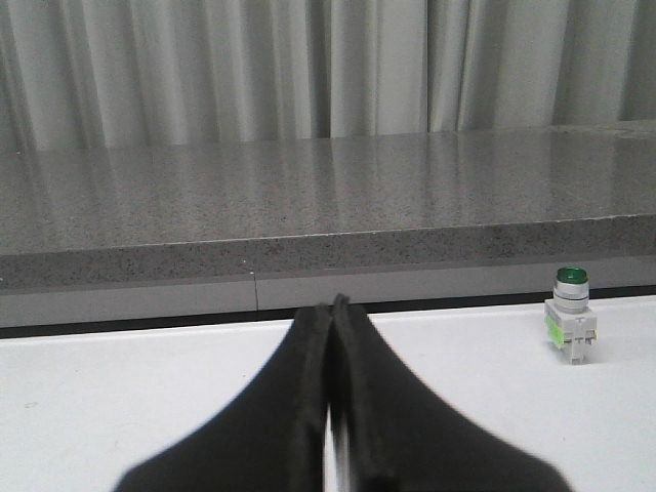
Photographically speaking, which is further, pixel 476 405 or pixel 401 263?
pixel 401 263

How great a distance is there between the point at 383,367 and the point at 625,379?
1.378ft

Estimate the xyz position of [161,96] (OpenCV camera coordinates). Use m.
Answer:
(-0.371, -0.280, 1.121)

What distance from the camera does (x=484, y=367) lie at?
1.473 feet

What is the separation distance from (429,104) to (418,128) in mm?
63

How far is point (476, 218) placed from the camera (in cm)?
53.6

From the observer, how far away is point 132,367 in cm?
47.9

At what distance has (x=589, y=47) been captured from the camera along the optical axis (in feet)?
3.85

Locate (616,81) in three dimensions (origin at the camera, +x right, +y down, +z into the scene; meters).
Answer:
(0.660, -0.325, 1.164)

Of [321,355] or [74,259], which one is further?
[74,259]

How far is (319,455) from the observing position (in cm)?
7.6

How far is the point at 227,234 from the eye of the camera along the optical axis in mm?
535

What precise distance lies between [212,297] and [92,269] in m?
0.12

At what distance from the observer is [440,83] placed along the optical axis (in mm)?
1109

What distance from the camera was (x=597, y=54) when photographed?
3.852 ft

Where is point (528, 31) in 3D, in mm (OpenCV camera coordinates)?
(443, -426, 1125)

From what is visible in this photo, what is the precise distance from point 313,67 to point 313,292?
2.248 feet

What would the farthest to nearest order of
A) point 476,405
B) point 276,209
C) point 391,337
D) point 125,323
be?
1. point 276,209
2. point 125,323
3. point 391,337
4. point 476,405

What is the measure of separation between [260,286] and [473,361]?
9.06 inches

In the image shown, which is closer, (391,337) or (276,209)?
(391,337)

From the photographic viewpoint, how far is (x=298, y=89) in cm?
111.2

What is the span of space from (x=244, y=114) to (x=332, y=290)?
68.2cm

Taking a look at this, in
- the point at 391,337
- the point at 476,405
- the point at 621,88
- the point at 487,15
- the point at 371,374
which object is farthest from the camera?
the point at 621,88
